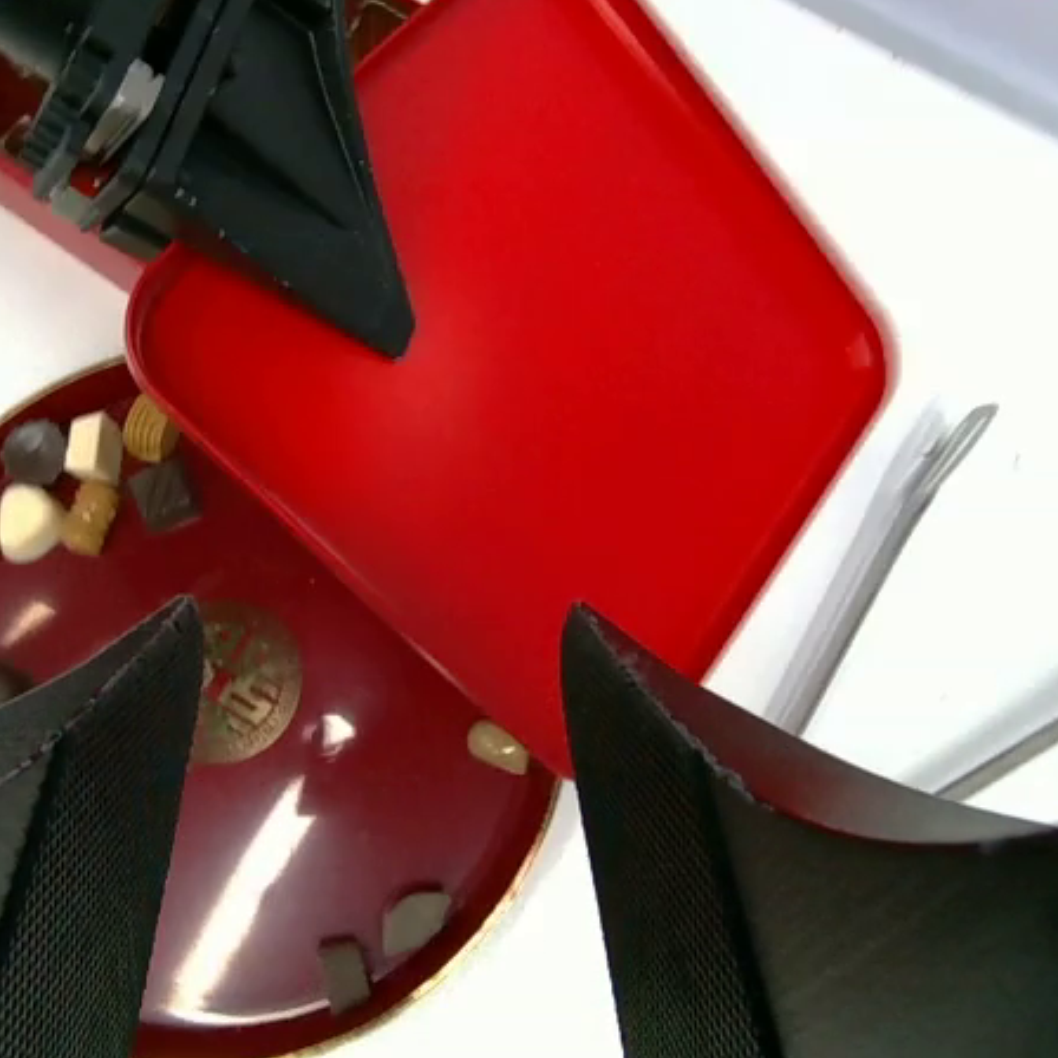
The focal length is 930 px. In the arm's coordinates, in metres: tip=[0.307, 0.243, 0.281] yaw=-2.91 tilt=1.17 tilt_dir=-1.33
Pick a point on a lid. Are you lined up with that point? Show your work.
Lid: pixel (636, 386)
Where the gripper would land if lowered vertically: (388, 732)
Error right in the image ≈ 0.076 m
Error up in the image ≈ 0.095 m
Image right, in the arm's axes = (cos(yaw), sin(yaw)) = (cos(-2.91), sin(-2.91)) = (-0.973, -0.230)
Image up, in the arm's axes = (-sin(yaw), cos(yaw)) = (0.230, -0.973)
Move = error right * image right + error up * image up = 0.076 * (-0.973, -0.230) + 0.095 * (0.230, -0.973) = (-0.052, -0.110) m
New position = tip + move = (0.307, 0.243) + (-0.052, -0.110) = (0.255, 0.133) m
Distance to move = sqrt((-0.052)^2 + (-0.110)^2) = 0.122 m
Lined up (within 0.02 m)? 0.122 >= 0.02, so no
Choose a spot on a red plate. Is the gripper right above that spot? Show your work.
Red plate: pixel (357, 801)
Where the gripper would land if lowered vertically: (388, 732)
Error right in the image ≈ -0.013 m
Error up in the image ≈ -0.030 m
Image right, in the arm's axes = (cos(yaw), sin(yaw)) = (cos(-2.91), sin(-2.91)) = (-0.973, -0.230)
Image up, in the arm's axes = (-sin(yaw), cos(yaw)) = (0.230, -0.973)
Move = error right * image right + error up * image up = -0.013 * (-0.973, -0.230) + (-0.030) * (0.230, -0.973) = (0.006, 0.032) m
New position = tip + move = (0.307, 0.243) + (0.006, 0.032) = (0.313, 0.275) m
Distance to move = sqrt(0.006^2 + 0.032^2) = 0.033 m
Lined up (within 0.02 m)? 0.033 >= 0.02, so no
